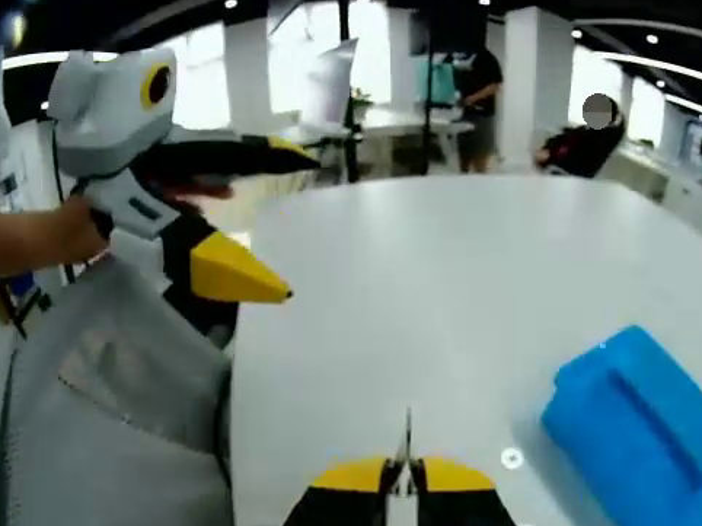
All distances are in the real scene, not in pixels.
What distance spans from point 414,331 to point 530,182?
2.088 feet

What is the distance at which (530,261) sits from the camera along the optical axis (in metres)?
0.373

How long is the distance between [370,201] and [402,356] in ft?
1.296

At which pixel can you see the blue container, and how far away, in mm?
(644, 437), 133 mm

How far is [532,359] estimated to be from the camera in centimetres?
23.5

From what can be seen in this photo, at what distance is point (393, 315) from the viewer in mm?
310

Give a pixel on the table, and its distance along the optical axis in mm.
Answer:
(411, 300), 327 mm

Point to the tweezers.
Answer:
(407,437)

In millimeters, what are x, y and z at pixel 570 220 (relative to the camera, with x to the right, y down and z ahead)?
(419, -98, 489)

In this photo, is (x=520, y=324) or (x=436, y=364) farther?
(x=520, y=324)

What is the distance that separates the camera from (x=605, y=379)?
7.58 inches

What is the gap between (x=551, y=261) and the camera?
370 millimetres

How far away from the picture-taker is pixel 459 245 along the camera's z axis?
0.422m

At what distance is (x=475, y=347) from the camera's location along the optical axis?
259 mm

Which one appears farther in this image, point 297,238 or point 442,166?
point 442,166

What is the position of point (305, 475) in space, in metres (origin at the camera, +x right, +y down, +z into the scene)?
(-0.038, 0.143, 0.175)

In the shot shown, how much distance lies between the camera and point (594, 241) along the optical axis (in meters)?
0.419

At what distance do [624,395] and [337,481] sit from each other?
267 mm

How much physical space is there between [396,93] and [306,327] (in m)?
4.187

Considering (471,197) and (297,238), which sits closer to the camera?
(297,238)
